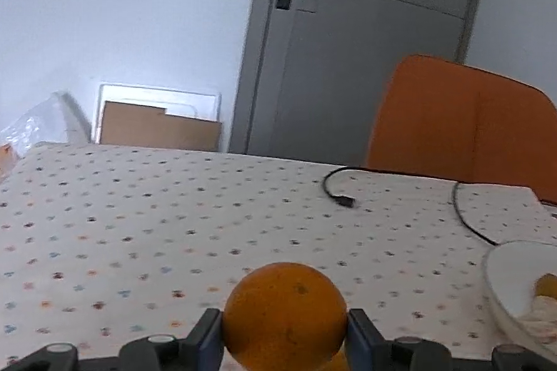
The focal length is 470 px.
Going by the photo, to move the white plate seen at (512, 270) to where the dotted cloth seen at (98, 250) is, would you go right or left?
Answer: left
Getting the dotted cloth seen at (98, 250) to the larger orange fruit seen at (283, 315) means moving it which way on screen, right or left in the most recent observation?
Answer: right
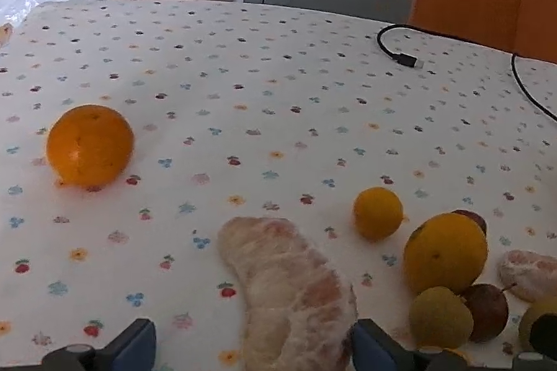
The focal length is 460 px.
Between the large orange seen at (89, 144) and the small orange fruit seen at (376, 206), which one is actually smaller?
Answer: the small orange fruit
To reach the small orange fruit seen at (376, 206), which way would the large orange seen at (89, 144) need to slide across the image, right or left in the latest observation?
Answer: right
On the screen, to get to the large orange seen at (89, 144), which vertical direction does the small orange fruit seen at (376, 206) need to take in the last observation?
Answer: up
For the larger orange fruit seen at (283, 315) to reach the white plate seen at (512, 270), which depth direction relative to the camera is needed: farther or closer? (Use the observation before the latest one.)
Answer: farther
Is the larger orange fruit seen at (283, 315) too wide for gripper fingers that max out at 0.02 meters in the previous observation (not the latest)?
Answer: yes
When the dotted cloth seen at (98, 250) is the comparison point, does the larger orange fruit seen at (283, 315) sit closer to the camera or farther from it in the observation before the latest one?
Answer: closer
